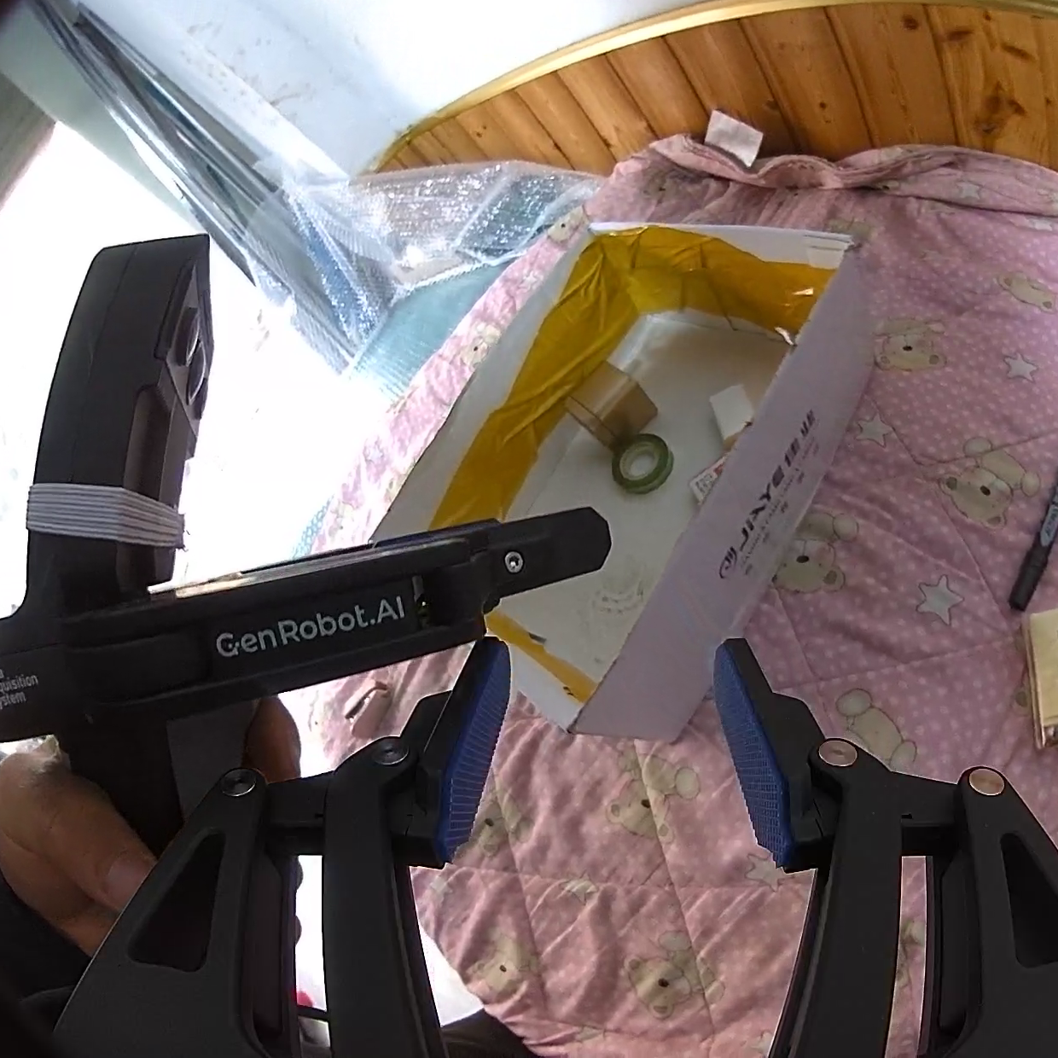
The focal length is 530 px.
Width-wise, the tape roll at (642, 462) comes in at 4.8 cm.
